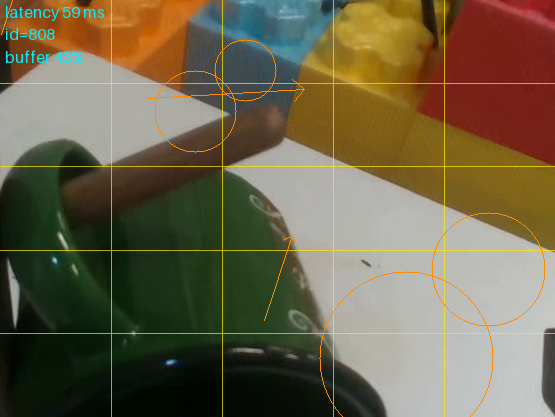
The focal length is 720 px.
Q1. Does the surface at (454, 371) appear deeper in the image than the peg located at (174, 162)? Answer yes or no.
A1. Yes

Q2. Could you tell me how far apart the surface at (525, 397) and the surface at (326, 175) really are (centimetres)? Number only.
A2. 22.7

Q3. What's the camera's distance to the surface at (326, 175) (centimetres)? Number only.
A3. 59.0

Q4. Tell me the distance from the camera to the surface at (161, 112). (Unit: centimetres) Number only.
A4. 60.7

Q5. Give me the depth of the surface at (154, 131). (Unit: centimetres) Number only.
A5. 58.9

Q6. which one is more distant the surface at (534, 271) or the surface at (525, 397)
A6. surface at (534, 271)

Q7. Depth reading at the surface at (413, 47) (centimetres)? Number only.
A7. 91.2

